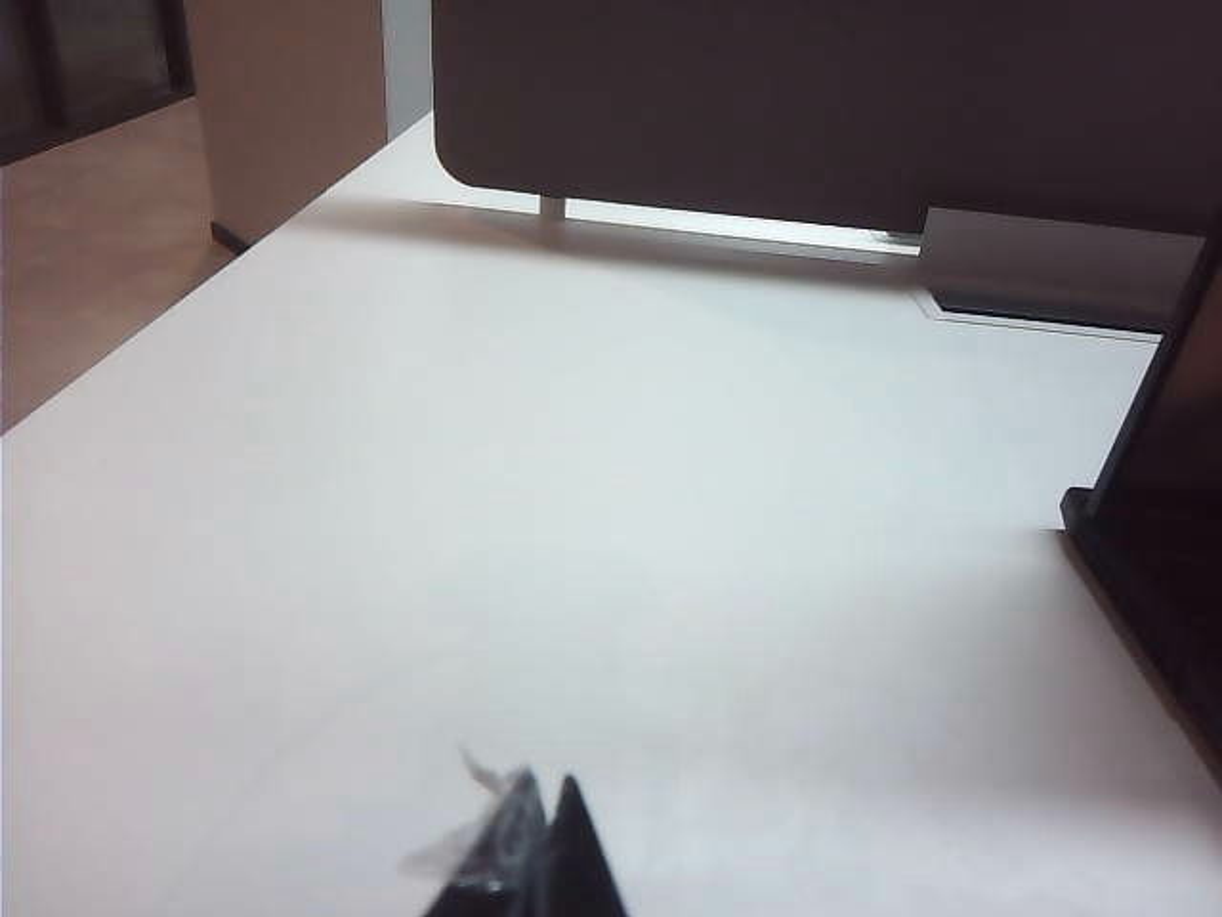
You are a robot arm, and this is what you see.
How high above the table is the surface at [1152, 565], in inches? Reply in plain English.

Its height is 0.8 inches.

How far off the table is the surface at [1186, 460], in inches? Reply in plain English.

It's 2.2 inches up.

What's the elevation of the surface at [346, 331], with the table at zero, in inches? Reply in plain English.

Its height is 0.0 inches.

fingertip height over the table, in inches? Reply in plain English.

I'd estimate 5.8 inches.

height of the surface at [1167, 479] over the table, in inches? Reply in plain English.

It's 1.8 inches up.

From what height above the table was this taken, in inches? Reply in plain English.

It's 9.0 inches up.

